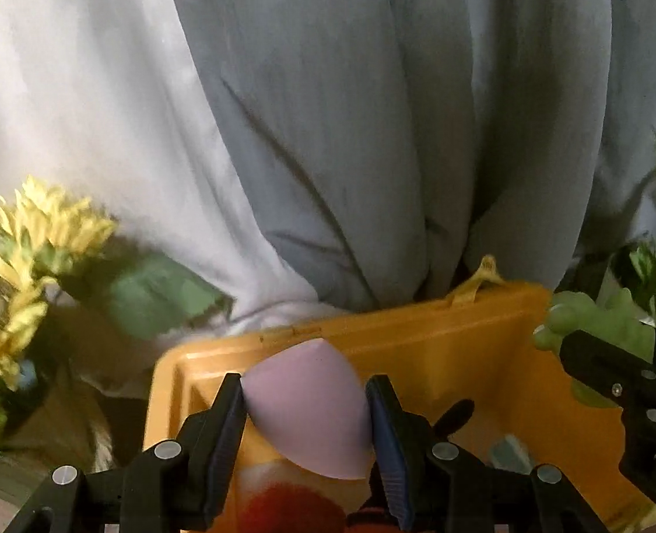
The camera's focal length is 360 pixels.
Q: Estimate how far from the lens the open yellow bin @ (368, 334) is.
(A) 226 millimetres (B) 114 millimetres (C) 319 millimetres (D) 161 millimetres
A: A
Q: Estimate how far from the lens pixel (353, 213) is.
(A) 124 millimetres (B) 57 millimetres (C) 271 millimetres (D) 593 millimetres
A: C
Q: Estimate how far from the lens the pink teardrop-shaped sponge @ (310, 414) is.
(A) 54 millimetres (B) 96 millimetres
A: B
Q: Estimate how far from the lens the green toy @ (572, 318) is.
(A) 121 millimetres (B) 58 millimetres (C) 28 millimetres (D) 253 millimetres
A: A
Q: Estimate how far from the lens the red plush @ (293, 519) is.
(A) 726 millimetres (B) 359 millimetres (C) 178 millimetres
A: C
